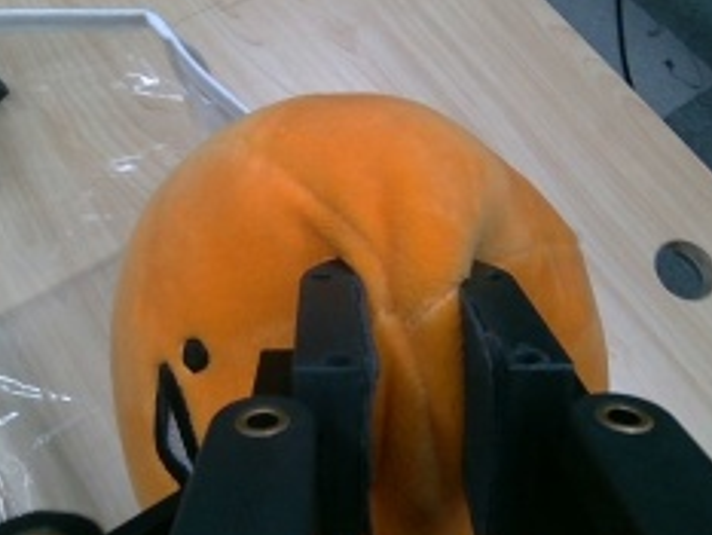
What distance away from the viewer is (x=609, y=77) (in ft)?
1.865

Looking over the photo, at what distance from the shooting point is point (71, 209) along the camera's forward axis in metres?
0.463

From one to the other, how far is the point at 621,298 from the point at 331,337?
0.457 metres

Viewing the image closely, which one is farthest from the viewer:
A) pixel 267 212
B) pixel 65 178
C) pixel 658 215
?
pixel 658 215

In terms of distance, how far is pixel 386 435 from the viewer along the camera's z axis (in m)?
0.093

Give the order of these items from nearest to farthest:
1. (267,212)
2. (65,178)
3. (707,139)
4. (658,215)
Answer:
(267,212)
(65,178)
(658,215)
(707,139)

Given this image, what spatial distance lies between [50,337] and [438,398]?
0.398 m

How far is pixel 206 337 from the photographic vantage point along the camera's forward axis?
0.410 feet

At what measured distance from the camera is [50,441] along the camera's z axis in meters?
0.406

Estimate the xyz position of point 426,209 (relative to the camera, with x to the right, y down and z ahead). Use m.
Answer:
(0.011, -0.009, 0.107)

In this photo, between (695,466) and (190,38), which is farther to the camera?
(190,38)

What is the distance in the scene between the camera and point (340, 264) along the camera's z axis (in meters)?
0.107

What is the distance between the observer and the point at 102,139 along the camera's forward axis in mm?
486

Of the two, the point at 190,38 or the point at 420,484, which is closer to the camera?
the point at 420,484

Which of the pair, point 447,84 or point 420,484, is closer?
point 420,484

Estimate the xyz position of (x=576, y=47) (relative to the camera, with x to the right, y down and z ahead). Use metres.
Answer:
(0.190, -0.191, 0.576)

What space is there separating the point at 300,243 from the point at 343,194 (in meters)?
0.011

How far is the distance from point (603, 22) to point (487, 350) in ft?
5.261

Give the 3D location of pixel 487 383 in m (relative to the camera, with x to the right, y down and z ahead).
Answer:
(0.016, 0.014, 0.080)

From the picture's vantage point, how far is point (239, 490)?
6.0 centimetres

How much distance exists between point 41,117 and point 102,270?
0.438ft

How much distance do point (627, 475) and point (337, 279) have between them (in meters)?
0.049

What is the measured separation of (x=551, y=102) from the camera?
1.807 ft
